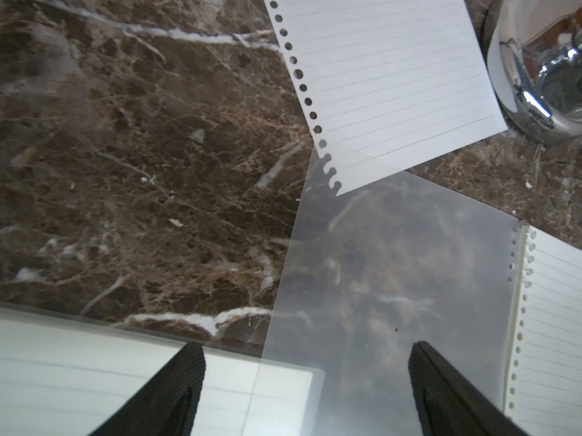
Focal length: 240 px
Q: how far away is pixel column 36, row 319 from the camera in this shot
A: ~122 millimeters
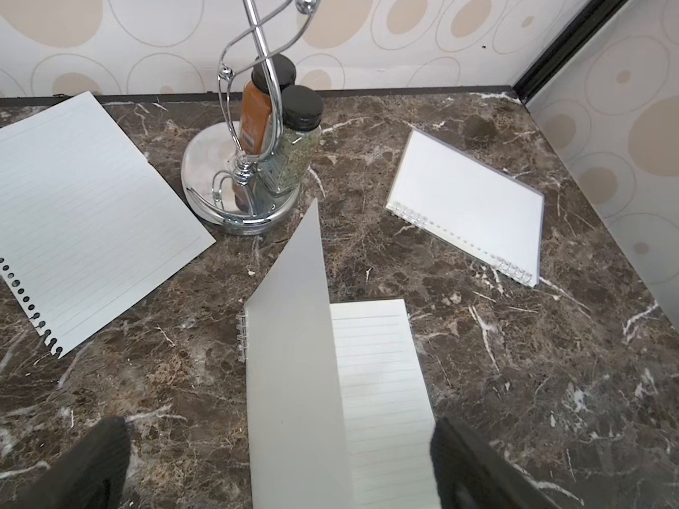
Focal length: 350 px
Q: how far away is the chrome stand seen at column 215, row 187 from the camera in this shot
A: ~366 millimeters
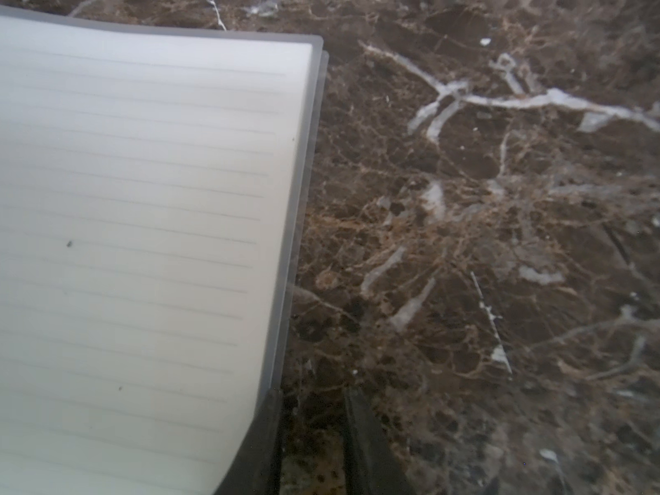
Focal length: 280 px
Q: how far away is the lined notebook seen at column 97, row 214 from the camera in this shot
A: ~109 millimeters
